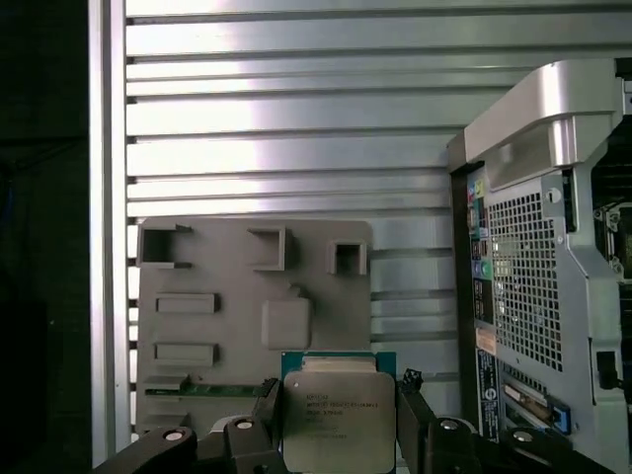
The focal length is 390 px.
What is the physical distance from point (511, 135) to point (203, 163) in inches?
10.52

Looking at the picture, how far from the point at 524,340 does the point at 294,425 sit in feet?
0.639

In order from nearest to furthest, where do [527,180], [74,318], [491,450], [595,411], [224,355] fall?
[491,450] < [595,411] < [527,180] < [224,355] < [74,318]

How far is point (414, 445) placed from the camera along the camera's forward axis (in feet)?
0.404

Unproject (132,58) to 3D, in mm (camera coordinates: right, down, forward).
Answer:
(-181, -182, 385)

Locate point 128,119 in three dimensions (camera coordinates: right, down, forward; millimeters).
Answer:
(-182, -120, 381)

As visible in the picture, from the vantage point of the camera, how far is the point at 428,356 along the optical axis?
14.65 inches

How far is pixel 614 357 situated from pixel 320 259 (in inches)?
9.06

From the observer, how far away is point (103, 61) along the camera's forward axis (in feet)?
1.254

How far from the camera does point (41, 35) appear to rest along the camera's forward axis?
1231 mm

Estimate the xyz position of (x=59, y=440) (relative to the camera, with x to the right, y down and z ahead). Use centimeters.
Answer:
(-79.4, 61.9, 120.5)

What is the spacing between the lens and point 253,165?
0.379 meters

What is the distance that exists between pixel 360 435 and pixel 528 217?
0.191 metres

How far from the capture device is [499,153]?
300 mm

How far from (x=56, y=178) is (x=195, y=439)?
1.387 meters

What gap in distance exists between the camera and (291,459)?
150 millimetres

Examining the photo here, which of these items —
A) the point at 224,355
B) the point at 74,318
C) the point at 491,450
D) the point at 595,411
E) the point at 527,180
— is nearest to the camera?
the point at 491,450

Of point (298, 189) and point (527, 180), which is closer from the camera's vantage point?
point (527, 180)

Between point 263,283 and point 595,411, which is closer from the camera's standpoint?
point 595,411

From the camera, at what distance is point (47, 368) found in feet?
3.943

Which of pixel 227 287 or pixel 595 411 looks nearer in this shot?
pixel 595 411

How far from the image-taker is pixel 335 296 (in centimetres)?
36.9

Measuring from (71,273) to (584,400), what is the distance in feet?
4.419
